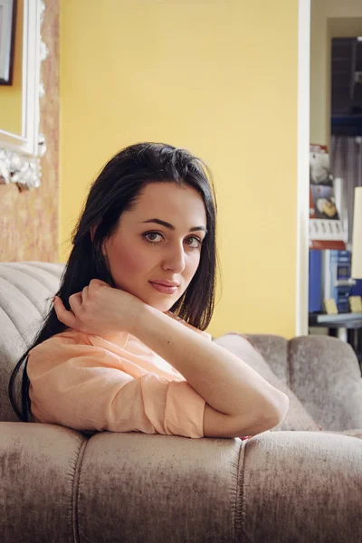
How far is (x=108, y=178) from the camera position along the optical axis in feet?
3.81

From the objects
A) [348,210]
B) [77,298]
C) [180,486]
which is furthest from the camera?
[348,210]

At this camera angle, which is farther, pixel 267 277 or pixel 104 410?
pixel 267 277

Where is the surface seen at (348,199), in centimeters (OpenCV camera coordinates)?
(241, -103, 945)

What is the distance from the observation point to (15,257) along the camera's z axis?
7.79 feet

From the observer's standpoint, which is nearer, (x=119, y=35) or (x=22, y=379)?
(x=22, y=379)

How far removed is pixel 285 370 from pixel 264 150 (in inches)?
41.2

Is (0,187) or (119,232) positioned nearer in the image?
(119,232)

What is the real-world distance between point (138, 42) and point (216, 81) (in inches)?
15.6

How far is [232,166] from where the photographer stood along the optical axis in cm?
295

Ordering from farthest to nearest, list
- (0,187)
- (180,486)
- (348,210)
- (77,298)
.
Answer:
(348,210) > (0,187) > (77,298) > (180,486)

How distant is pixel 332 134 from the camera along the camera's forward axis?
32.2 feet

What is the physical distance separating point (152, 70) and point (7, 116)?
38.2 inches

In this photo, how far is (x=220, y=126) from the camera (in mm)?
2945

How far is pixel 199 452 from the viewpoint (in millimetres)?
884

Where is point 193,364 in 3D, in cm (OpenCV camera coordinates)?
(2, 14, 97)

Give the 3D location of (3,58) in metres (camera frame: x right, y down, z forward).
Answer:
(-0.59, -0.70, 2.17)

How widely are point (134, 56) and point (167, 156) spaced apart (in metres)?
1.96

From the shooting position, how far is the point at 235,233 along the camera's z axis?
2.96 metres

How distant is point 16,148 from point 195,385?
1.49 metres

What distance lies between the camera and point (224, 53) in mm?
2939

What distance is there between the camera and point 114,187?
1.12 m

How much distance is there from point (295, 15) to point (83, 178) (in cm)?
119
